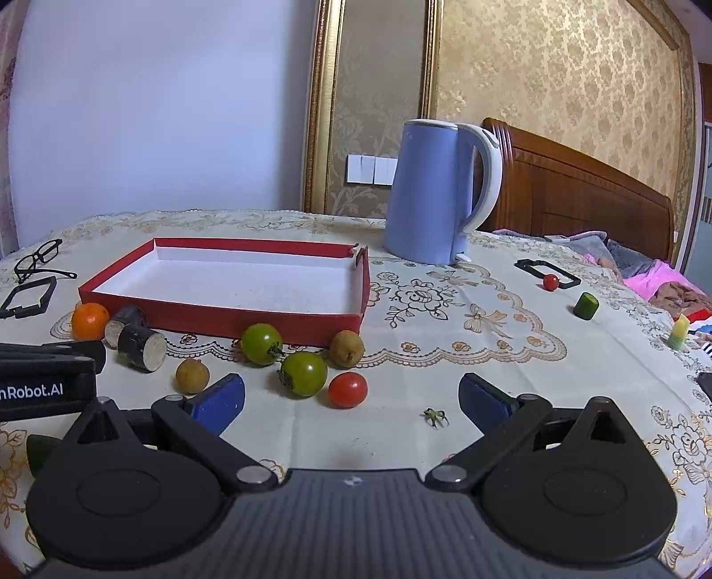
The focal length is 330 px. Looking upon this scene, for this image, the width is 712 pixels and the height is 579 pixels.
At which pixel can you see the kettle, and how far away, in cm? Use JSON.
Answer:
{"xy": [438, 191], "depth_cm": 47.7}

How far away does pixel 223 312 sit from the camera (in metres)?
0.274

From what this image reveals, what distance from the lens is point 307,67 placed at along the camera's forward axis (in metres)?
0.870

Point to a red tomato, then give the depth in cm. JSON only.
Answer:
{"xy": [348, 389], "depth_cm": 22.3}

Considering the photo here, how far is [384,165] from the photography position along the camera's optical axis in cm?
98.2

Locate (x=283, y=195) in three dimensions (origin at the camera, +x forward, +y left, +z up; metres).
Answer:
(1.041, 0.229, 0.333)

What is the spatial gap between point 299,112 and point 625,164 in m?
1.707

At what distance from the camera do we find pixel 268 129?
938 mm

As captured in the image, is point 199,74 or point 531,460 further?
point 199,74

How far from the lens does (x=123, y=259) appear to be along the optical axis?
0.358 m

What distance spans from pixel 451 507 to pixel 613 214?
179.2cm

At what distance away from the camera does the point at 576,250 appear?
1051mm

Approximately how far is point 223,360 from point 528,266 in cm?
52.9

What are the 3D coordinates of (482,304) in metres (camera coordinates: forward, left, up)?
(0.401, -0.163, -0.008)

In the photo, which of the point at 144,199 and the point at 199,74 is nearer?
the point at 199,74

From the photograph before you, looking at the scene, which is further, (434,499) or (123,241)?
(123,241)

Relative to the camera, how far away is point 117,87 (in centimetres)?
72.8

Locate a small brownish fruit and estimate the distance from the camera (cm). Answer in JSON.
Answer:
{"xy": [192, 376], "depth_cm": 21.5}

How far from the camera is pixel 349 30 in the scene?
77.9cm

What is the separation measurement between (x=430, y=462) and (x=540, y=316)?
289 mm
